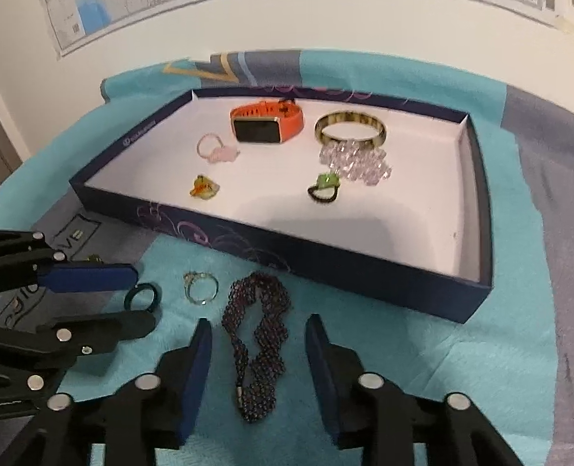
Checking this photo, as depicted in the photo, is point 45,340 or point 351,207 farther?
point 351,207

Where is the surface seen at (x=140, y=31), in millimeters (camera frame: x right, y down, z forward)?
(-245, -364, 397)

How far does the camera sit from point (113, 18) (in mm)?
386

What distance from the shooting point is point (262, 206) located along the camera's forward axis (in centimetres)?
19.6

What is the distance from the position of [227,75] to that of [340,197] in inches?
12.25

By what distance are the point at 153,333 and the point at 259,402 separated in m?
0.068

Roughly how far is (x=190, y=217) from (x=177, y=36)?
40.6 centimetres

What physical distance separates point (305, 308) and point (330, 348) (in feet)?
0.155

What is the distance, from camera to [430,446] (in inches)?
2.42

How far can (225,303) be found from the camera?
0.490ft

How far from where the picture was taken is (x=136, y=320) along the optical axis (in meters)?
0.132

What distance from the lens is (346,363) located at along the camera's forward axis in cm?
8.8

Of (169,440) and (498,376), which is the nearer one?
(169,440)

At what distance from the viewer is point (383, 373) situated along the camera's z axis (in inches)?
4.56

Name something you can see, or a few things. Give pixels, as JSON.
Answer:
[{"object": "purple beaded bracelet", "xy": [256, 339]}]

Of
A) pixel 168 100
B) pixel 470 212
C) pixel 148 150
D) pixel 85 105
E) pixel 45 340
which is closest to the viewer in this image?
pixel 45 340

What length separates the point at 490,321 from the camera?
0.123 metres

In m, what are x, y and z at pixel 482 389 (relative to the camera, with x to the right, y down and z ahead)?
(0.091, 0.068, 0.101)
